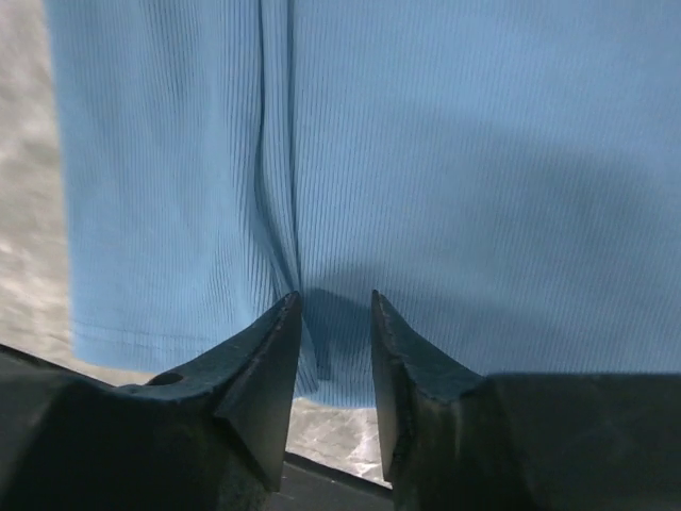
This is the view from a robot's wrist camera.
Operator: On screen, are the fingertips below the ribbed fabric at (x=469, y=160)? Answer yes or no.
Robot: Yes.
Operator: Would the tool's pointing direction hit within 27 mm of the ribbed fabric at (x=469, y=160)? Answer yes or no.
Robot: No
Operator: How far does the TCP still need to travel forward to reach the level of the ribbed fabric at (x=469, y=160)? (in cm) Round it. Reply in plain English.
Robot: The remaining forward travel before the fingers are even with the ribbed fabric at (x=469, y=160) is 3 cm.
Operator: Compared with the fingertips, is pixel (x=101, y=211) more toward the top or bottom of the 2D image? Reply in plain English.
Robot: Pixel (x=101, y=211) is nearer the top of the 2D image than the fingertips.
